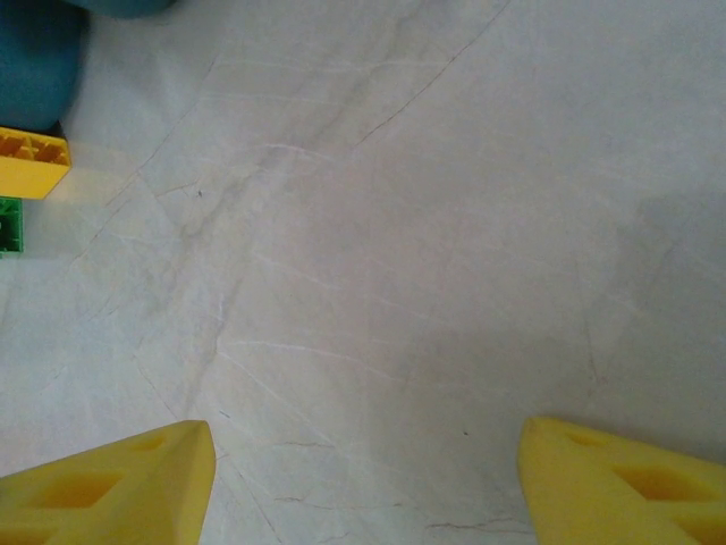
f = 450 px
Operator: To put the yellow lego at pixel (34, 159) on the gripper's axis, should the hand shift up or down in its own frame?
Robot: up
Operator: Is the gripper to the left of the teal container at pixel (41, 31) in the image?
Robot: no
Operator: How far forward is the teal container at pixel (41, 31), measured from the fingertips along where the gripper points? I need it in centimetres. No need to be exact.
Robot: 14 centimetres
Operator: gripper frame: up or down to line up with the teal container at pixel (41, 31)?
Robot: up
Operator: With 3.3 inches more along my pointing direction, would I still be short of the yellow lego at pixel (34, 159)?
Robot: yes
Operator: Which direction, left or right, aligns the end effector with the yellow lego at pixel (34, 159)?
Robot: left
